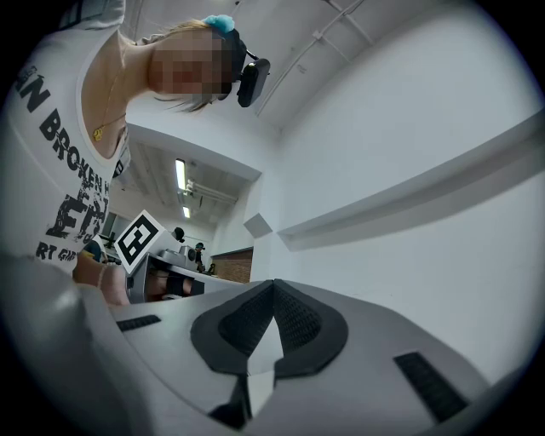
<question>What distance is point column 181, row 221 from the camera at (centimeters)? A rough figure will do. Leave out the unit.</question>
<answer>520</answer>
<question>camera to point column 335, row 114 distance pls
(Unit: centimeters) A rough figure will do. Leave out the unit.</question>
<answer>86</answer>
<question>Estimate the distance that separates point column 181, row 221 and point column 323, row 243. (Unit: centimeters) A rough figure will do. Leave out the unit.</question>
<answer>644</answer>
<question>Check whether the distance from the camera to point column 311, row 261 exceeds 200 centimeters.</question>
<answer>No</answer>
